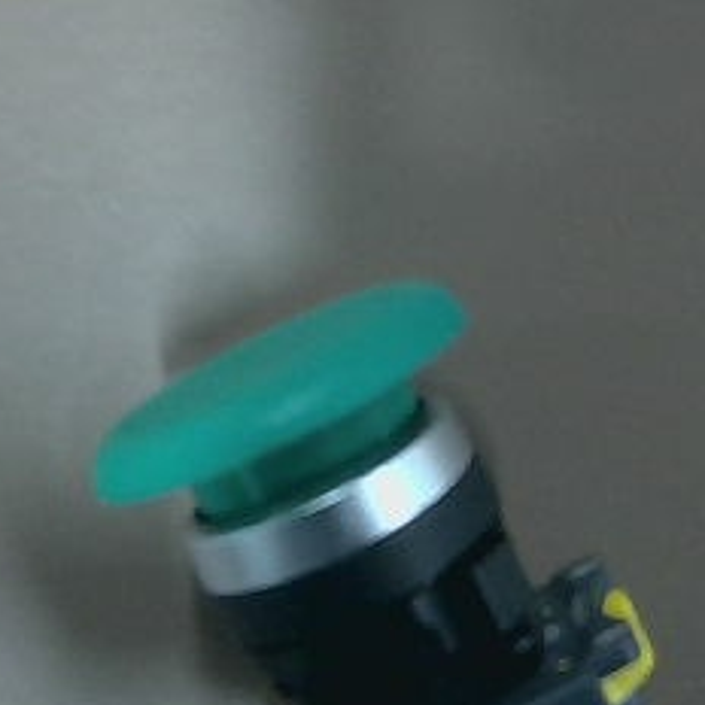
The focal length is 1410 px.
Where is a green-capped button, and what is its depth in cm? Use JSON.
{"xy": [311, 399], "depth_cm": 12.7}
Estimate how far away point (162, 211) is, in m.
0.16
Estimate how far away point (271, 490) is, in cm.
13.0
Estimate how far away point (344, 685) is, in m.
0.13
